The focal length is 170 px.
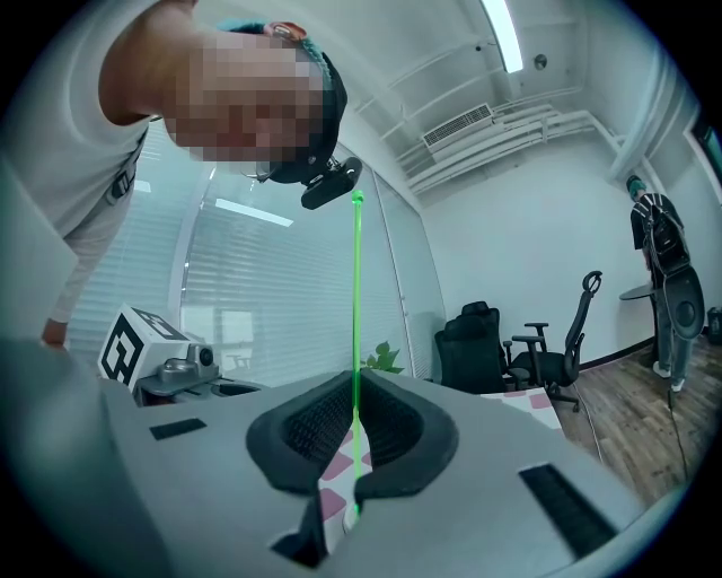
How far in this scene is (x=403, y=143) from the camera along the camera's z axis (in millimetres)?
2006

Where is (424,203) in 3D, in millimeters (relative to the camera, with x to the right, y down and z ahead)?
(1002, -1269, 2391)

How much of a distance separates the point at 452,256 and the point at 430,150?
1365mm

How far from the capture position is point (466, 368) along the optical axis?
1054 mm

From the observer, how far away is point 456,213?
6.794 ft

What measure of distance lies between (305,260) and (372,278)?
0.415m

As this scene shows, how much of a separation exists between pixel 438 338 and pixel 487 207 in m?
1.833

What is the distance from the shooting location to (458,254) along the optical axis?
2.025 metres

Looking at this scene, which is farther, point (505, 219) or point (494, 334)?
point (505, 219)

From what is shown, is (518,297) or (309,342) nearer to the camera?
(309,342)

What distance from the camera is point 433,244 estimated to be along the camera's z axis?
221.2 centimetres

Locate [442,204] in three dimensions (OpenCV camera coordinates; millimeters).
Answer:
(1209, -1182, 2207)

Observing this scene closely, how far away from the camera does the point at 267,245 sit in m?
0.527

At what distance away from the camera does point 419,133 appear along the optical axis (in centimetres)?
183.0

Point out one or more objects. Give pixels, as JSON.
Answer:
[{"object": "stick", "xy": [355, 329]}]

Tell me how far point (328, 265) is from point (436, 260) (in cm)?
190.6

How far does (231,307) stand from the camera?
0.401 m
